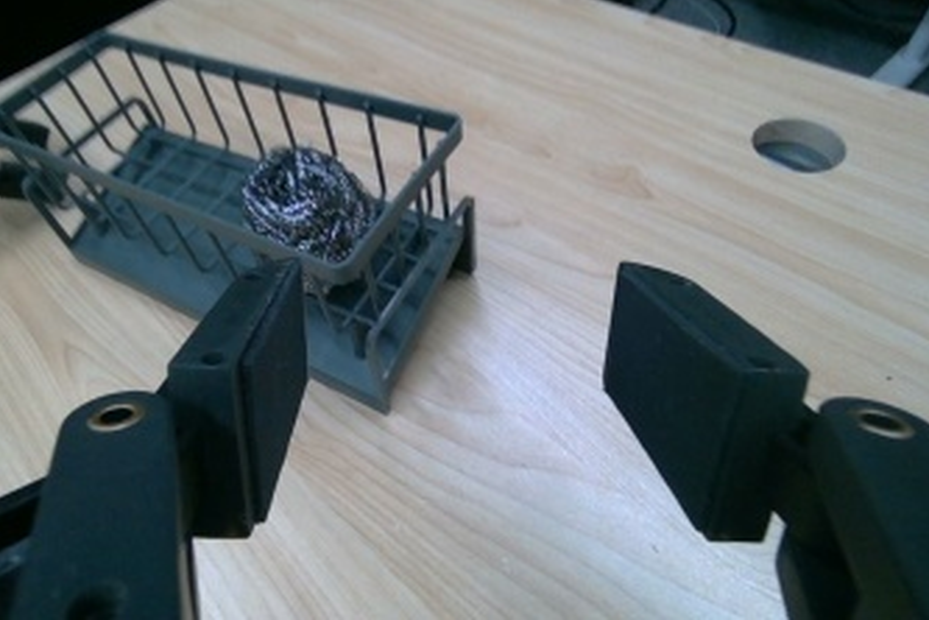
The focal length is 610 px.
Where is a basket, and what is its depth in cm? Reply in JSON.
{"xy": [174, 168], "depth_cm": 36.2}
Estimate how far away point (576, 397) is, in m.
0.276
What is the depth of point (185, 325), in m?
0.329
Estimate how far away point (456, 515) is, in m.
0.251
